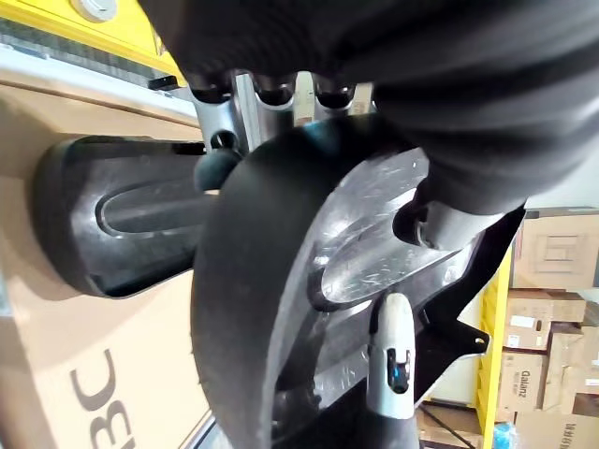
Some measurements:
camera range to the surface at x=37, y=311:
24.5 centimeters
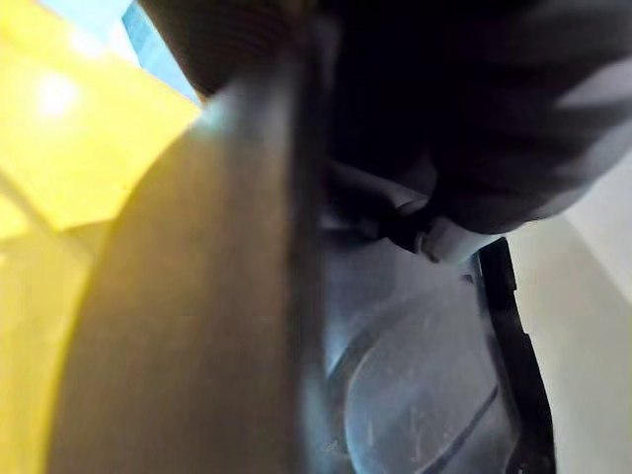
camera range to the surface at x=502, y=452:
13.2 centimeters
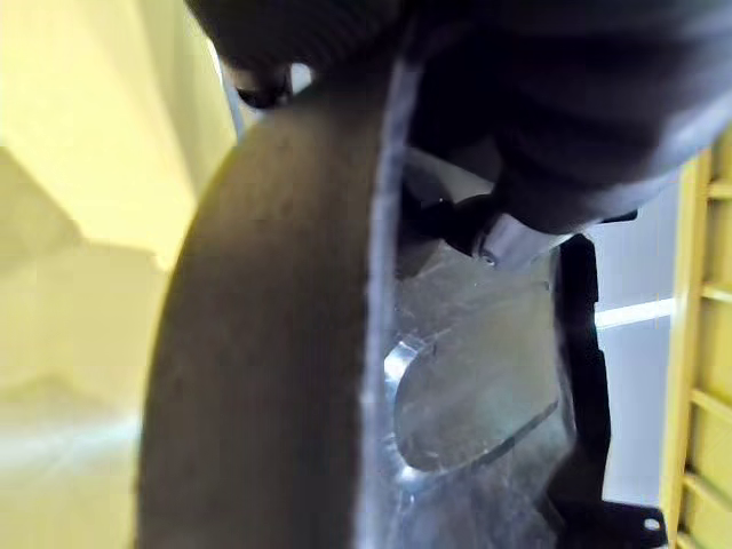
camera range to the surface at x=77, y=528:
13.8 centimeters
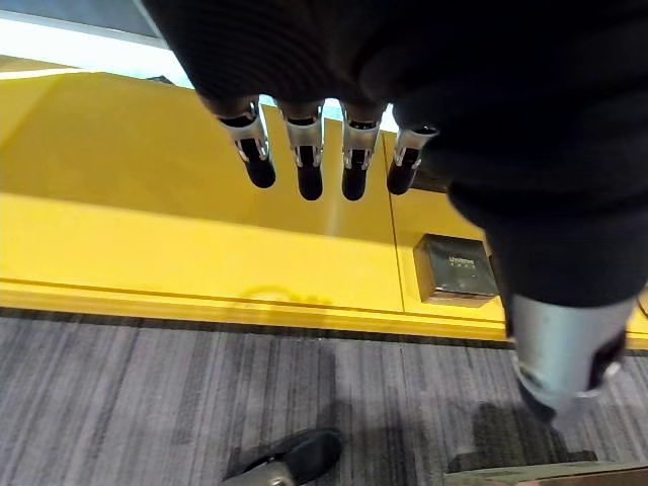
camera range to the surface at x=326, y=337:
63.4 centimeters
